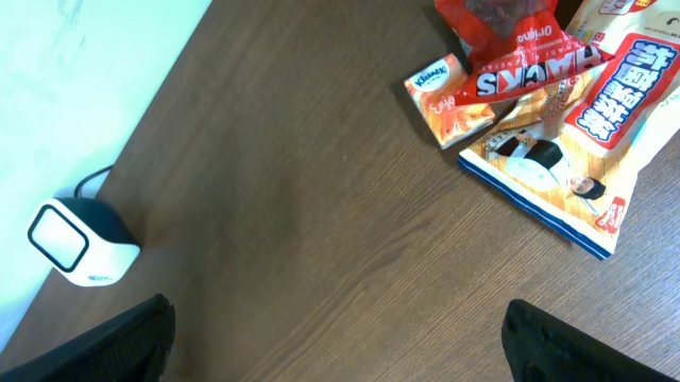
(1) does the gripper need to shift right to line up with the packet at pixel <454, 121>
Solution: yes
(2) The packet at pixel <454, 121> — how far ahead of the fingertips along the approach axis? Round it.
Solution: 9 in.
